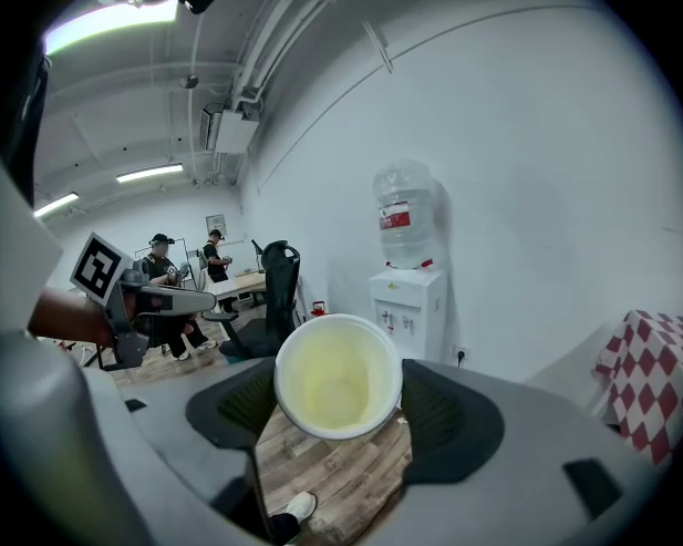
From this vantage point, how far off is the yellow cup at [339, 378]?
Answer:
92mm, roughly.
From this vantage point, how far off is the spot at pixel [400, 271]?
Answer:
738mm, roughly.
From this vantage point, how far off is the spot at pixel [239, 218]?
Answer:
3623mm, roughly.
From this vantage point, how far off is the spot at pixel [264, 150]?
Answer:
2036mm, roughly.
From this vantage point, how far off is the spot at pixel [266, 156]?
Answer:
2019mm, roughly.
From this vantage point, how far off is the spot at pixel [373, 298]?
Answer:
793mm, roughly.
